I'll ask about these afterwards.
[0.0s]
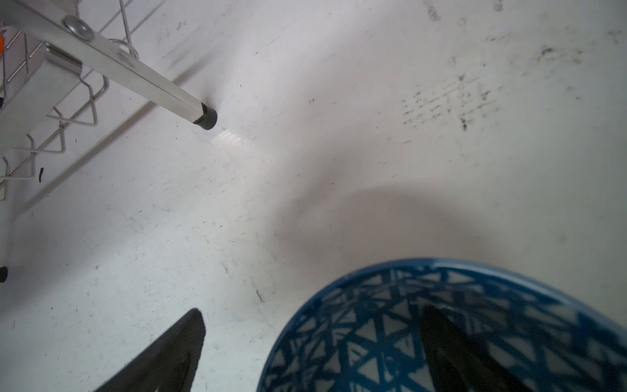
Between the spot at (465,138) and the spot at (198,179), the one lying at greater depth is the spot at (198,179).
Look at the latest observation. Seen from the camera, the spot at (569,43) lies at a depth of 104 mm.
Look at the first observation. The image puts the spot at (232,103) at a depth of 167 mm.
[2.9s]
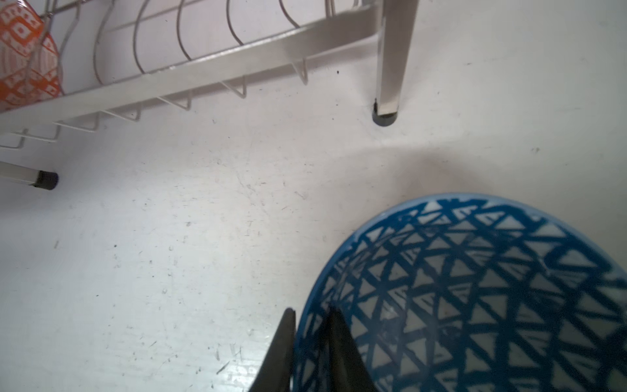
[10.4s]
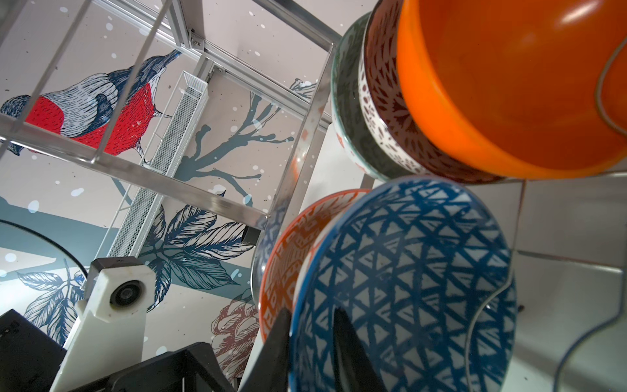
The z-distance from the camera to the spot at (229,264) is 602 mm.
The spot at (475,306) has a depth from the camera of 115 mm.
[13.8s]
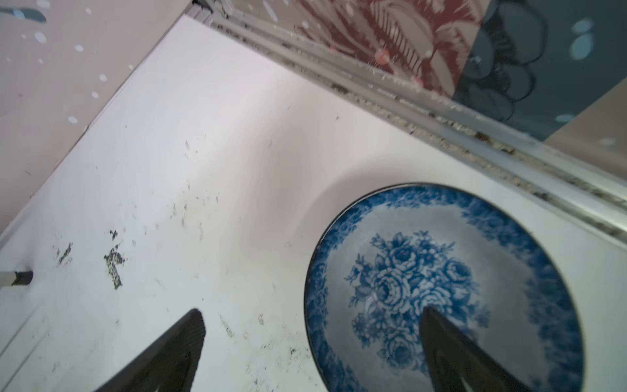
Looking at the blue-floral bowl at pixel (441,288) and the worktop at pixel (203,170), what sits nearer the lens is the blue-floral bowl.
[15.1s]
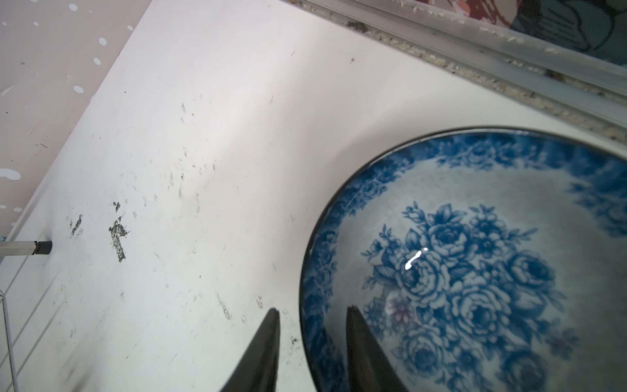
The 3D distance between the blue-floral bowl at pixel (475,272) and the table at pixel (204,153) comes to 222 mm.
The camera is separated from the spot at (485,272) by 101 mm.
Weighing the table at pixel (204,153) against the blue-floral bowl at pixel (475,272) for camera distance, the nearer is the blue-floral bowl.
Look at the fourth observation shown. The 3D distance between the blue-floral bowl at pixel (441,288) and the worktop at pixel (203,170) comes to 243 mm.
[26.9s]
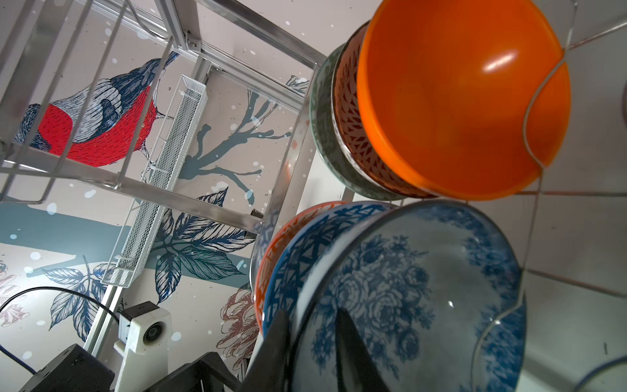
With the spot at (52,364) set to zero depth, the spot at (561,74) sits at -122 mm.
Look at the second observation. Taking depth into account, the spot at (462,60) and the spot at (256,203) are 161 mm apart.
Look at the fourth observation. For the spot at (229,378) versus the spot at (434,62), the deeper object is the spot at (434,62).
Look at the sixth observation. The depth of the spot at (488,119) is 130 mm.
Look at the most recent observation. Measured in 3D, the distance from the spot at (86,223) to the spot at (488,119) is 766 mm.
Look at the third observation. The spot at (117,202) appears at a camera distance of 518 mm.
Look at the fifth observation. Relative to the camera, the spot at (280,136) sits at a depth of 180 mm.
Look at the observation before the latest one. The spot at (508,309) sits 97 mm from the camera.
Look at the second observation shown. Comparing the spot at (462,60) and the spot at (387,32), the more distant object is the spot at (462,60).
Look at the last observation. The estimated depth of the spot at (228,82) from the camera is 619 mm.
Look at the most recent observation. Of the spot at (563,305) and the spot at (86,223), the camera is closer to the spot at (563,305).
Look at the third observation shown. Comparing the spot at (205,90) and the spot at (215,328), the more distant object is the spot at (215,328).
